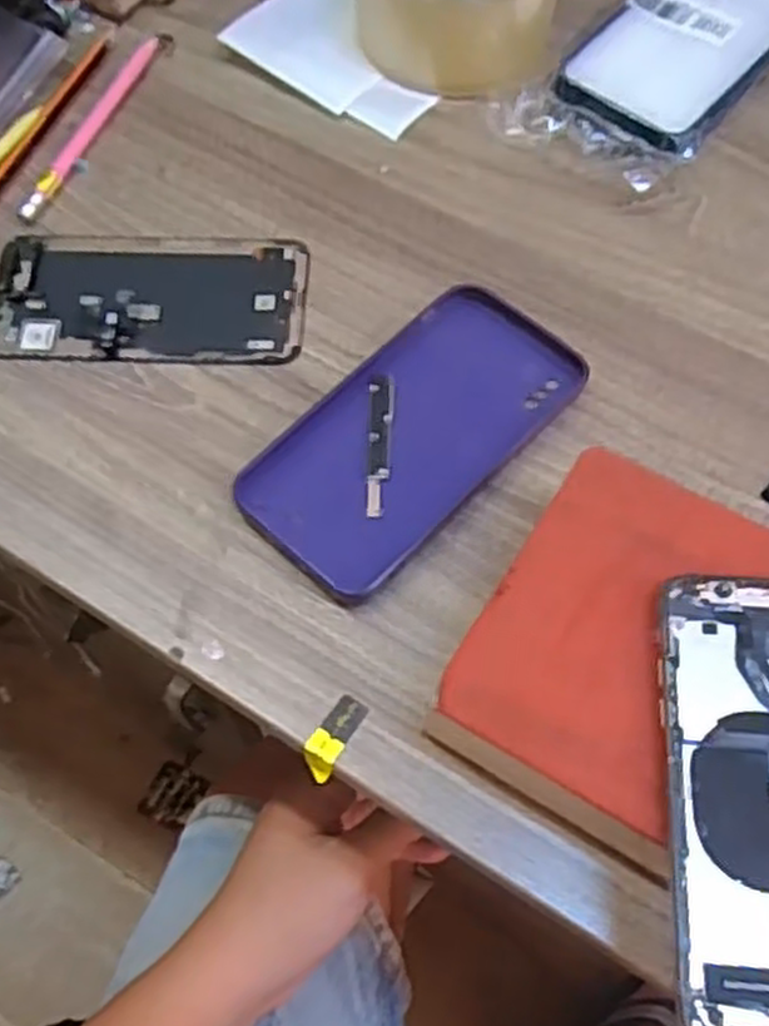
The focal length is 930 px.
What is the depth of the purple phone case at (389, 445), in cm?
37.7
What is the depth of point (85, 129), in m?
0.451
